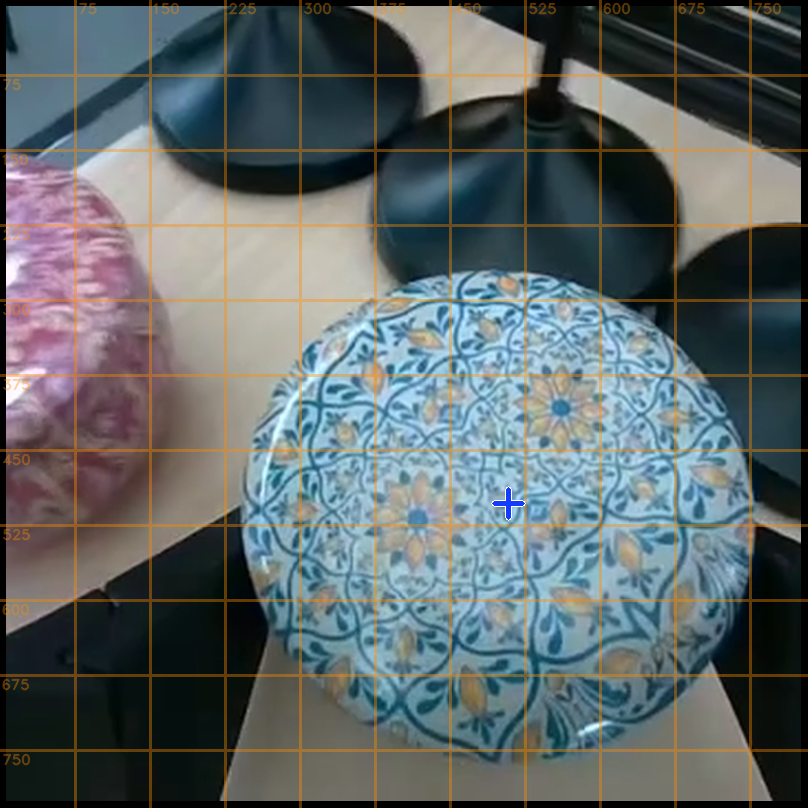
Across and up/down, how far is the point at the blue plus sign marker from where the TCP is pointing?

Right by 0.001 meters, up by 0.016 meters

